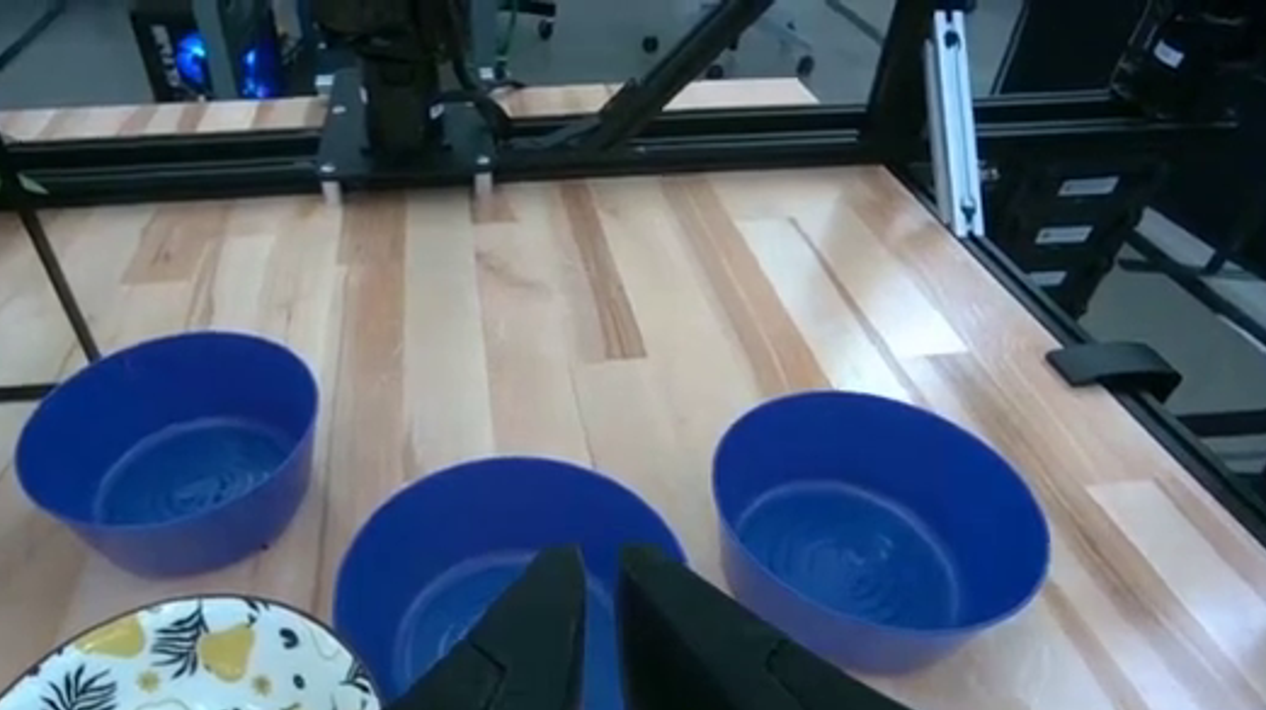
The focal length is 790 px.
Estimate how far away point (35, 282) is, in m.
0.51
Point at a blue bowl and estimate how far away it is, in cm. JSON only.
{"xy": [163, 456], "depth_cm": 38.5}
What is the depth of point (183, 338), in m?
0.38
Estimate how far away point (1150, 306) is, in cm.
209.9
